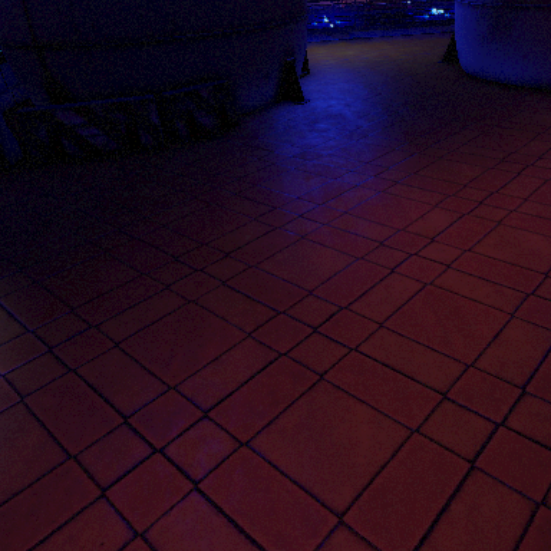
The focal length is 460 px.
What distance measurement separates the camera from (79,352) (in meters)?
4.31

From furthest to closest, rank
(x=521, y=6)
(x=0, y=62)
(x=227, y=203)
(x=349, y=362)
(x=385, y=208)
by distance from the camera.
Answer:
1. (x=0, y=62)
2. (x=521, y=6)
3. (x=227, y=203)
4. (x=385, y=208)
5. (x=349, y=362)

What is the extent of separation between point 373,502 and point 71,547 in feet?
6.20

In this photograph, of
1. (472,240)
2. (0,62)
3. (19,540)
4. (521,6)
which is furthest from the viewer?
(0,62)

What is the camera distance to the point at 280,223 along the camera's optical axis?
6.28 metres

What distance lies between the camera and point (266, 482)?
2.97m

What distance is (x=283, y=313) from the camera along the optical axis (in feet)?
14.9

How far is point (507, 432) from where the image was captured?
313cm

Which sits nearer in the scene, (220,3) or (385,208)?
(385,208)

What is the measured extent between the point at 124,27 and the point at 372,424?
30.5 feet

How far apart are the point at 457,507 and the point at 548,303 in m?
2.53

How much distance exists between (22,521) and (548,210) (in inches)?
258

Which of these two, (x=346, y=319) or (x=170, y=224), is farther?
(x=170, y=224)

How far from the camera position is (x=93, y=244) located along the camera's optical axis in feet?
20.2

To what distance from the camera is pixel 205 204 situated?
275 inches

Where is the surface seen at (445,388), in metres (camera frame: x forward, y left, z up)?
(3.54, -1.36, -0.91)

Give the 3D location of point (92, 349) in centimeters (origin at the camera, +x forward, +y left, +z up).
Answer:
(433, 170, -71)

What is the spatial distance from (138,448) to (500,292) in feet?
12.1

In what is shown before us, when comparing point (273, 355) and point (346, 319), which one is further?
point (346, 319)

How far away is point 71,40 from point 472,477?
1053cm

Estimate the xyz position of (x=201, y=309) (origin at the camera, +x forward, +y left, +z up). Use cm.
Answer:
(473, 75, -37)

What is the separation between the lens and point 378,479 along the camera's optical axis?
9.53 ft

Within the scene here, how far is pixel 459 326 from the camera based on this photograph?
13.7 feet
